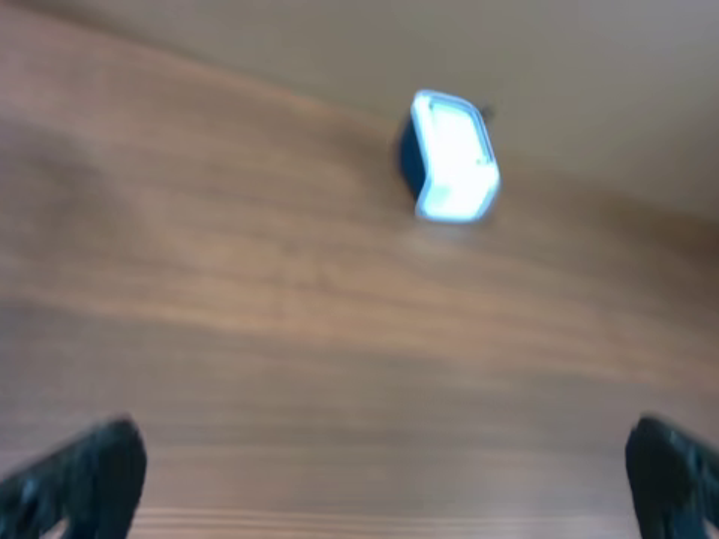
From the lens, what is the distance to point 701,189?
815 mm

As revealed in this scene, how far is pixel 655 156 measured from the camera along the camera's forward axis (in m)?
0.754

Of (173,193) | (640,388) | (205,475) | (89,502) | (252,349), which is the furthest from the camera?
(640,388)

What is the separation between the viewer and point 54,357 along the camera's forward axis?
297 mm

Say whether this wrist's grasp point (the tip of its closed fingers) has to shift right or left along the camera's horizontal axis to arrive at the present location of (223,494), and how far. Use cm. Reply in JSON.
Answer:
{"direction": "left", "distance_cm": 8.1}

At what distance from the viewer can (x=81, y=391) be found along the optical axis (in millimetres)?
289

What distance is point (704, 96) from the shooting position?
26.65 inches

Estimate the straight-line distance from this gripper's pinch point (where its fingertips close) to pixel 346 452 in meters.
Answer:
0.242

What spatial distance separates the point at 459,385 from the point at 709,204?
0.748 meters

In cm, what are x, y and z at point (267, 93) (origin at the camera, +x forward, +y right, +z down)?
(59.7, -11.1, -21.3)

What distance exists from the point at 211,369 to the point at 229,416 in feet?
0.119

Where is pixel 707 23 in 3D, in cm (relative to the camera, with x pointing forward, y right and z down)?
(59.6, 44.9, -31.8)

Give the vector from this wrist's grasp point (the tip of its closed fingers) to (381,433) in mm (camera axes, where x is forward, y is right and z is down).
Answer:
(245, 11, 81)

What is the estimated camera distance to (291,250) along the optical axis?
0.429 meters

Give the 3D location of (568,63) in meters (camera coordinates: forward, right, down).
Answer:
(0.625, 0.276, -0.272)

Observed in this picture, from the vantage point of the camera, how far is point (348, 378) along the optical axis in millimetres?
361

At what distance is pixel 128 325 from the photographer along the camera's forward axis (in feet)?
1.074

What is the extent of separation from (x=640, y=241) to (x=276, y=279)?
586 millimetres

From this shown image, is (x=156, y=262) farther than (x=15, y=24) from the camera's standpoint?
No

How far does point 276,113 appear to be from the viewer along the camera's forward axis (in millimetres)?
575

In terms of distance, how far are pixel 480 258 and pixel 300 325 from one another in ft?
0.785

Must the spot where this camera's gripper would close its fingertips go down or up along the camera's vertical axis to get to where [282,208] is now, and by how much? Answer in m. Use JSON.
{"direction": "up", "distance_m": 0.091}

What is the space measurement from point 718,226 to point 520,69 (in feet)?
1.895

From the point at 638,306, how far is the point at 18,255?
0.630m

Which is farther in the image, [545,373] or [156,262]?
[545,373]

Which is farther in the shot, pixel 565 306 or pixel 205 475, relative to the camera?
pixel 565 306

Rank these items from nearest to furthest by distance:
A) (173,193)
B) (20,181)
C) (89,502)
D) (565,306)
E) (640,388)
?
1. (89,502)
2. (20,181)
3. (173,193)
4. (640,388)
5. (565,306)
